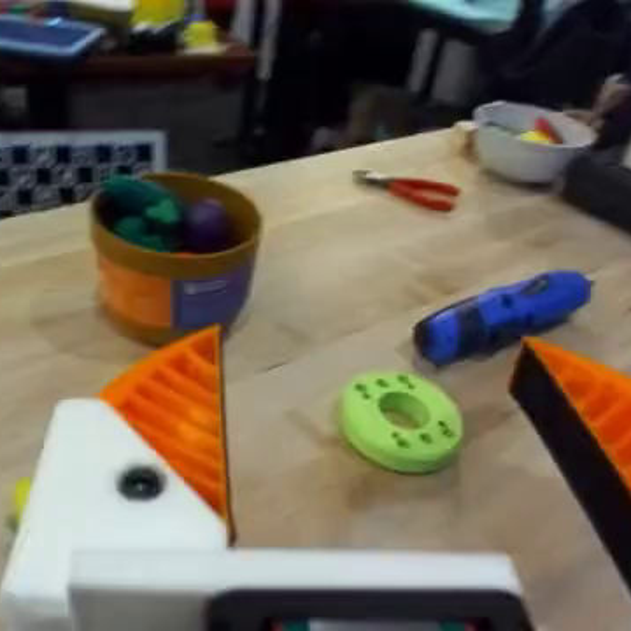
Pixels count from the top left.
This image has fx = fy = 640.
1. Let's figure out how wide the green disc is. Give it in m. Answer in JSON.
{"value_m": 0.087}
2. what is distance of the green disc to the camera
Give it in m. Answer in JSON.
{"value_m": 0.482}
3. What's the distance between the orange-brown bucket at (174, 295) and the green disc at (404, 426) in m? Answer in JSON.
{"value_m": 0.200}
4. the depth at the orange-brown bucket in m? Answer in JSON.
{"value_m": 0.482}
